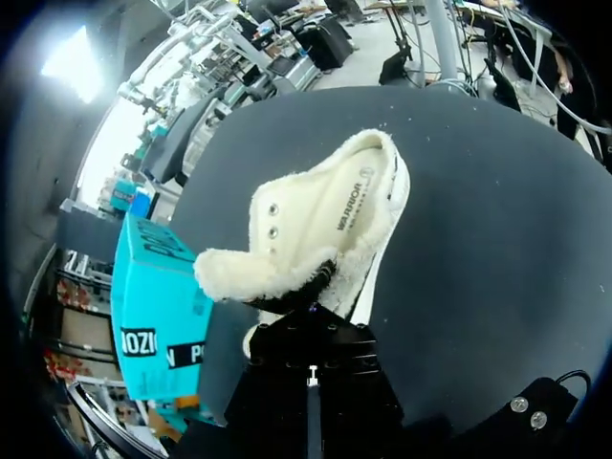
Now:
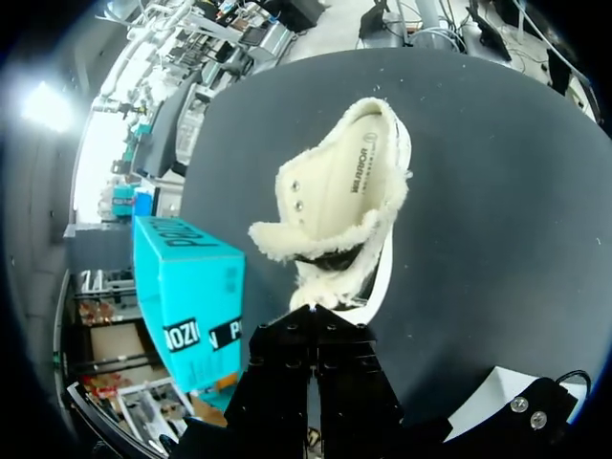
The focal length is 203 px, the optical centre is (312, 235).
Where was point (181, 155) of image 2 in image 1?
[186, 167]
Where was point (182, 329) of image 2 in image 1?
[139, 336]
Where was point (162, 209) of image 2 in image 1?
[157, 216]
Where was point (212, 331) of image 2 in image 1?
[171, 348]
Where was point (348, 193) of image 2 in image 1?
[333, 230]
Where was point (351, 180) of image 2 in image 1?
[338, 216]
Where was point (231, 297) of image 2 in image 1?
[197, 320]
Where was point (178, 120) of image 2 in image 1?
[192, 130]
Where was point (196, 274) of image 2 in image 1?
[164, 285]
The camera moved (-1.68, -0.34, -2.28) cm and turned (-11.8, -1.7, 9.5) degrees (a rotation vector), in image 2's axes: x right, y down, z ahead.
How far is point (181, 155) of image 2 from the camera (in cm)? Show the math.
Match in image 1: (186, 167)
Lens distortion: too large to triangulate
Depth by eye ≈ 216.3 cm
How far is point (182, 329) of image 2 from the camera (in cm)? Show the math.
Match in image 1: (139, 336)
Lens distortion: too large to triangulate
Depth by eye ≈ 24.6 cm
